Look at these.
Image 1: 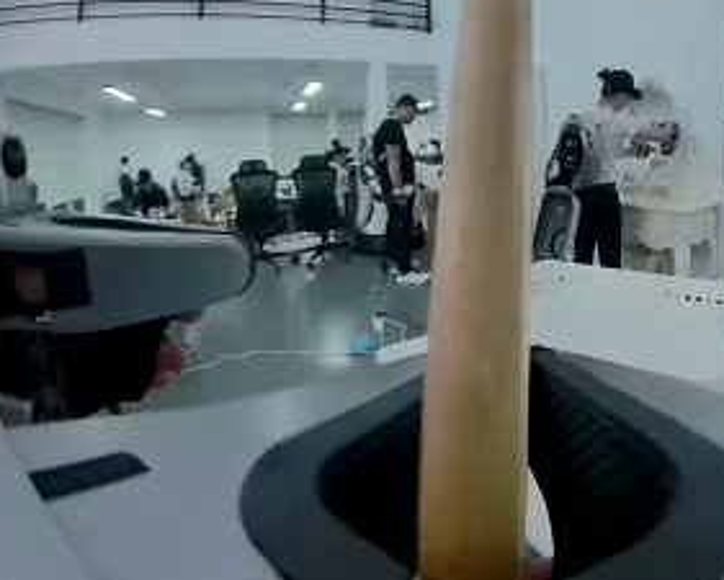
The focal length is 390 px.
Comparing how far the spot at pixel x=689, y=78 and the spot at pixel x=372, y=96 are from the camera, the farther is the spot at pixel x=372, y=96.
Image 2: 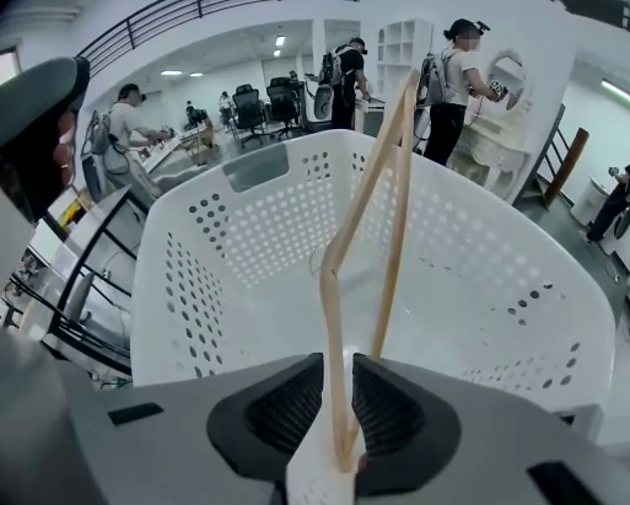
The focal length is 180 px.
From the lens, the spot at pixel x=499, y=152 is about 0.93 metres away.
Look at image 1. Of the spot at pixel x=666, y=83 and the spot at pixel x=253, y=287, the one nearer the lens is the spot at pixel x=666, y=83.
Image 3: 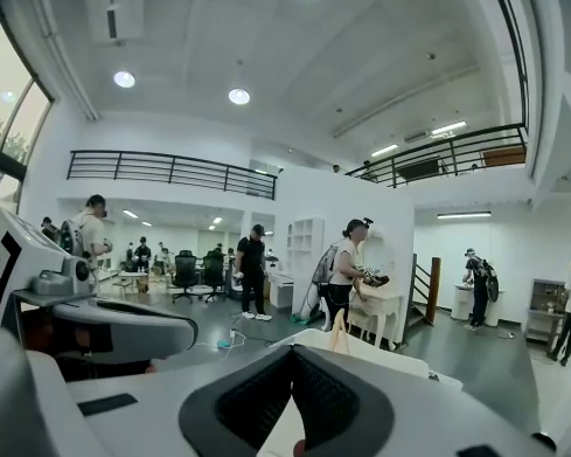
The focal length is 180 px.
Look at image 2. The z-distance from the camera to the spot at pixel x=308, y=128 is 3.45 metres.
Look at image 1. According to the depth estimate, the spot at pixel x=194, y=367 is 2.55 metres from the camera.
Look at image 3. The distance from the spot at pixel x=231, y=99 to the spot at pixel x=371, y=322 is 5.67 metres.
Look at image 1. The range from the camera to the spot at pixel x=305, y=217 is 4.35 metres.
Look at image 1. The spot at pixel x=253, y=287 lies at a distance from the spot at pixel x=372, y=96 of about 2.70 metres.
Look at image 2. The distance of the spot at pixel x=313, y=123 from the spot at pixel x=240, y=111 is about 1.40 metres.
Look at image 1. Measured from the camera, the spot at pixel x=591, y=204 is 1.93 metres away.
